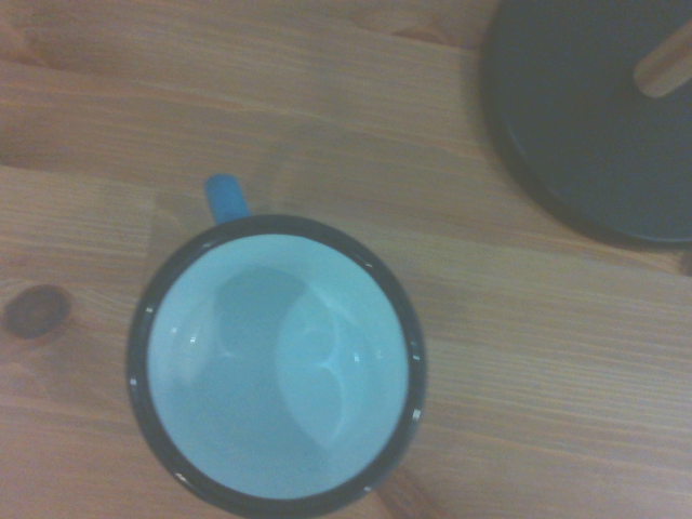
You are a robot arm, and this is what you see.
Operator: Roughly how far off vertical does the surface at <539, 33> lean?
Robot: about 87°
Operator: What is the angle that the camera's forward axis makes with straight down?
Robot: about 13°
